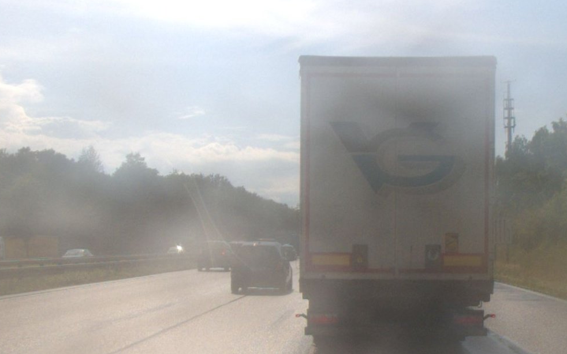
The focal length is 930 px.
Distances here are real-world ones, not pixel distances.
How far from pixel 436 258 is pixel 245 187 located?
2.64 meters

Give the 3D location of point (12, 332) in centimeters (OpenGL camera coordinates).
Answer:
(-450, -247, -1562)

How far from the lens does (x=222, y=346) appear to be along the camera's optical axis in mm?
13302

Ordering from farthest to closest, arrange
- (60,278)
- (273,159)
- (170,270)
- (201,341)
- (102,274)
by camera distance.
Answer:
(170,270), (102,274), (60,278), (201,341), (273,159)

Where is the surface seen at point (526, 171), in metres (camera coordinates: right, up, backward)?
(3.09, 0.07, -11.75)

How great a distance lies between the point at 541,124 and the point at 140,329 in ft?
27.0

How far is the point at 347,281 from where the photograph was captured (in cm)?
1209

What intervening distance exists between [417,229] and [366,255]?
750 mm

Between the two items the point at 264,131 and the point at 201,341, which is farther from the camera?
the point at 201,341

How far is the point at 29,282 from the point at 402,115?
66.9 ft

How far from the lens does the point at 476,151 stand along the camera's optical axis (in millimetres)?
11902

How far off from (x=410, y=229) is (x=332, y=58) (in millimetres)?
2358

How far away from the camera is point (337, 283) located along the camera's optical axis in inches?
472

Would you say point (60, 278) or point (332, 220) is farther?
point (60, 278)

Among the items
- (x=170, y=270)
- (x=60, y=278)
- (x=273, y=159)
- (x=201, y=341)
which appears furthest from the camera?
(x=170, y=270)

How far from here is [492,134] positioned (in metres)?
11.9

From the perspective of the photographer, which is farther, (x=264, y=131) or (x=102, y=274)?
(x=102, y=274)

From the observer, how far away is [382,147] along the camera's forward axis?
12038 millimetres

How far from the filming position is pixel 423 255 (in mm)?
12111

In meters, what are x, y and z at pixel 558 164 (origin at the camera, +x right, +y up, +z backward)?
(3.45, 0.16, -11.55)

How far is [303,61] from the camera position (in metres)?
12.0

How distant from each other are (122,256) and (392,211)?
31.8m

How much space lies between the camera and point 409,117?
12046 mm
